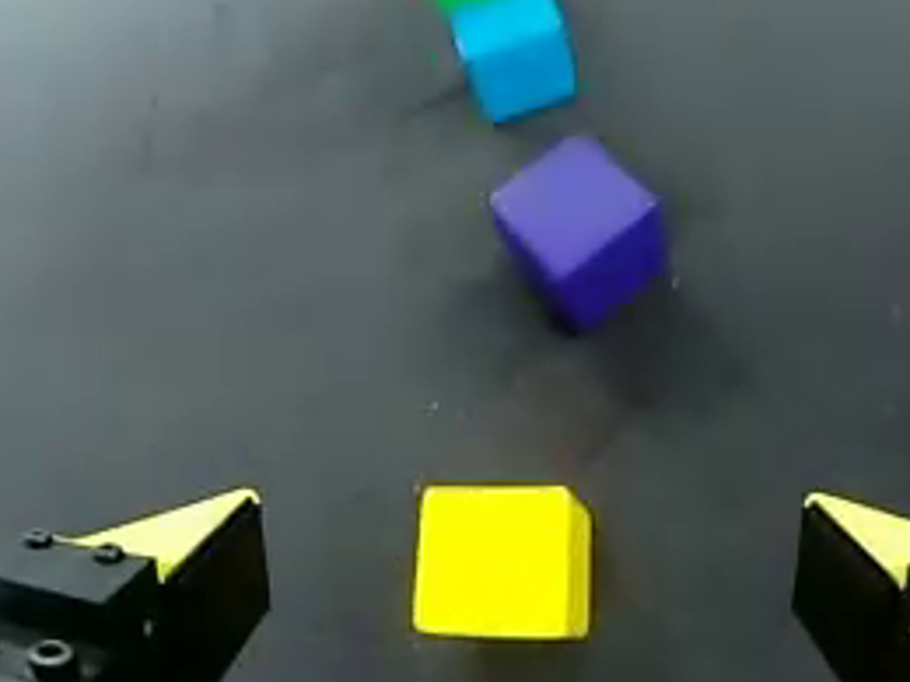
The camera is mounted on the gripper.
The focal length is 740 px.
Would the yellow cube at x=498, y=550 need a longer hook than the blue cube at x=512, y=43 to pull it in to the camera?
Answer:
no
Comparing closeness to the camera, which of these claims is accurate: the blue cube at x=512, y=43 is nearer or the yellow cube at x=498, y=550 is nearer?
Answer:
the yellow cube is nearer
